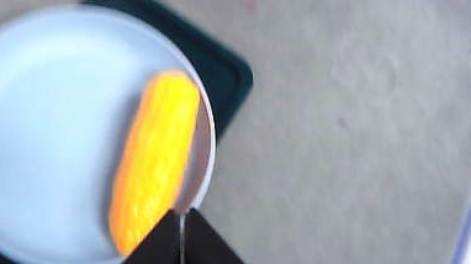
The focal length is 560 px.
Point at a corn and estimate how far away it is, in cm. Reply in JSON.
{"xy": [147, 180], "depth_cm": 40.3}
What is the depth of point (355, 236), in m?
0.460
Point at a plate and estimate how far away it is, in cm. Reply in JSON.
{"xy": [41, 101], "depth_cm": 45.4}
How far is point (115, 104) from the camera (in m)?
0.466
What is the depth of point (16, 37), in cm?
45.4
